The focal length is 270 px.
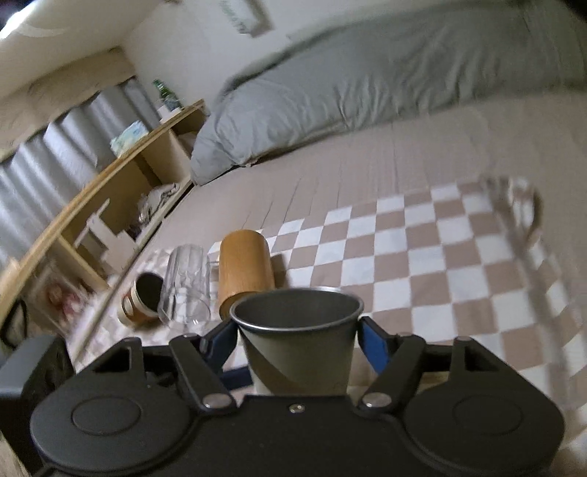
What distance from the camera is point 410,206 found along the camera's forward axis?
33.7 centimetres

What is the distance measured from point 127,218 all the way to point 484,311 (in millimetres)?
1219

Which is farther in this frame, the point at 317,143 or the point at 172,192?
the point at 172,192

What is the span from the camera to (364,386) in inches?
8.01

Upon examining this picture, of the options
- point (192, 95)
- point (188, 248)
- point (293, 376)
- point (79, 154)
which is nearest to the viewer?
point (293, 376)

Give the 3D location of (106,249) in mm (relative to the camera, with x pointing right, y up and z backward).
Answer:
(-634, 15, -734)

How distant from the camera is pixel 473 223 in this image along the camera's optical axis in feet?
0.88

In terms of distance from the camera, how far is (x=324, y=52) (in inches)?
32.67

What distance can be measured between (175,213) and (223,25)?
93.4 centimetres

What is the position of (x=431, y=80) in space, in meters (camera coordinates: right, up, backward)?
(0.420, 0.553, -0.667)

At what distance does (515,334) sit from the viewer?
0.558 feet

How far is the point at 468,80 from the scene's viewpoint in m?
0.61

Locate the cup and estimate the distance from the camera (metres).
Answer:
(297, 341), 0.106 metres

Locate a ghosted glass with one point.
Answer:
(185, 284)

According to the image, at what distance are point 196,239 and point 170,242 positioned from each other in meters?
0.13

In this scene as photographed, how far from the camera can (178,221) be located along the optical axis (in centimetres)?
88.9

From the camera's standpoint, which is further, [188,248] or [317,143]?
[317,143]

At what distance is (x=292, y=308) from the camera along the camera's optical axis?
0.16m

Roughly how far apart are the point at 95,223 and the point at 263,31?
1067 millimetres
